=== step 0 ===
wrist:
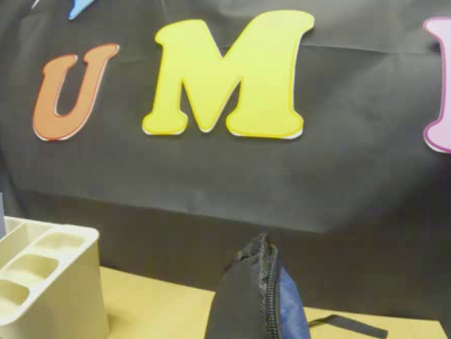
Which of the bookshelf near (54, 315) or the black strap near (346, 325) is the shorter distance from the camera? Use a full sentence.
Comparing the bookshelf near (54, 315) with the black strap near (346, 325), the nearer to the camera is the bookshelf.
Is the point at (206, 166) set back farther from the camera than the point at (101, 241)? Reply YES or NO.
NO
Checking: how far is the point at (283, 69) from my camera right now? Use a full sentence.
Measured from the camera, the point at (283, 69) is 602 millimeters away.
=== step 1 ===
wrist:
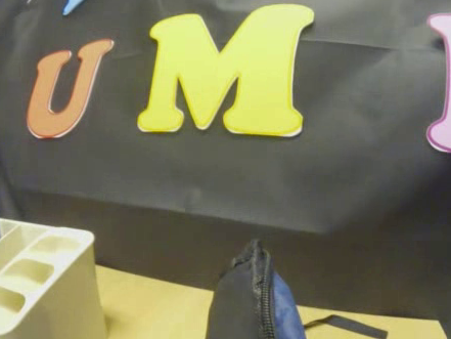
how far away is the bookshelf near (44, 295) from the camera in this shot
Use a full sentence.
The bookshelf near (44, 295) is at a depth of 331 millimeters.
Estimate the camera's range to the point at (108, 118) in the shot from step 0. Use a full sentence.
From where the picture was taken, the point at (108, 118) in the shot from step 0 is about 774 millimeters away.
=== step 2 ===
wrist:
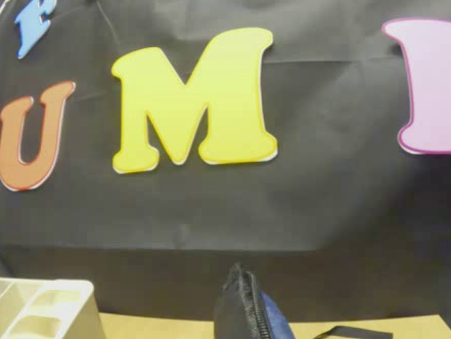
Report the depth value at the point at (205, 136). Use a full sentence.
From where the picture was taken, the point at (205, 136) is about 640 millimeters away.
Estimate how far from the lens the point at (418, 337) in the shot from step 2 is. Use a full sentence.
The range from the camera to the point at (418, 337) in the shot from step 2 is 464 millimeters.
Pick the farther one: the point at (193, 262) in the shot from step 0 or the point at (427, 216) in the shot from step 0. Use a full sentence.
Of the point at (193, 262) in the shot from step 0 and the point at (427, 216) in the shot from step 0, the more distant from the viewpoint is the point at (193, 262) in the shot from step 0.
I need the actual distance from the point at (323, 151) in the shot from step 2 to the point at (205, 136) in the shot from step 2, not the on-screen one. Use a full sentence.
Measured point to point, the point at (323, 151) in the shot from step 2 and the point at (205, 136) in the shot from step 2 are 221 millimeters apart.
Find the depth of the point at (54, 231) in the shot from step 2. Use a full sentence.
The camera's distance to the point at (54, 231) in the shot from step 2 comes out to 754 millimeters.
